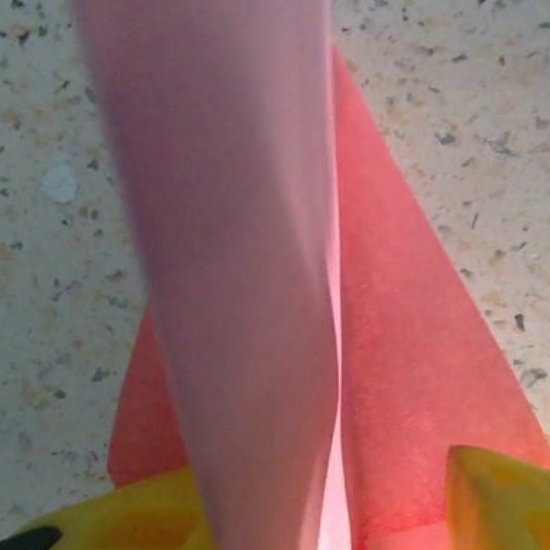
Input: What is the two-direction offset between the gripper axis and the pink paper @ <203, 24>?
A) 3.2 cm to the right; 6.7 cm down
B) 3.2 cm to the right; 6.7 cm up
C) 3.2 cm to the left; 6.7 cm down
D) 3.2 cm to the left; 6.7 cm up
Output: D)
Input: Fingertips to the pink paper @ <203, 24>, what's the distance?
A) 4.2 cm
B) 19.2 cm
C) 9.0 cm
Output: C)
